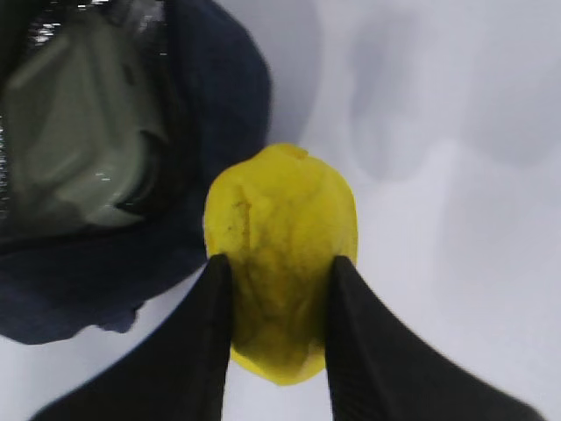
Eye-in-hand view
How far is the yellow lemon seen at <280, 211> from where the picture was taken?
A. 518 millimeters
B. 1128 millimeters
C. 238 millimeters
D. 109 millimeters
D.
Depth reading at the surface at <370, 272>?
A. 220 millimeters
B. 147 millimeters
A.
distance camera the surface at <188, 354>
A. 590 millimeters
B. 294 millimeters
C. 73 millimeters
D. 146 millimeters
C.
Measure the yellow lemon seen at <280, 211> to the surface at <370, 272>, straight line.
A. 226 millimeters
B. 408 millimeters
C. 125 millimeters
C.
Compute the norm of the vector from the surface at <525, 253> to the surface at <433, 391>.
A. 96 millimeters
B. 255 millimeters
C. 157 millimeters
C.
Estimate how far from the lens the surface at <482, 51> is.
A. 360 millimeters
B. 209 millimeters
C. 122 millimeters
B.
Is the surface at <525, 253> farther from the camera than the surface at <352, 136>, or is it the other way around?
A. the surface at <525, 253>
B. the surface at <352, 136>
B.
Depth to the surface at <433, 391>, please.
A. 22 millimeters
B. 61 millimeters
C. 36 millimeters
B.
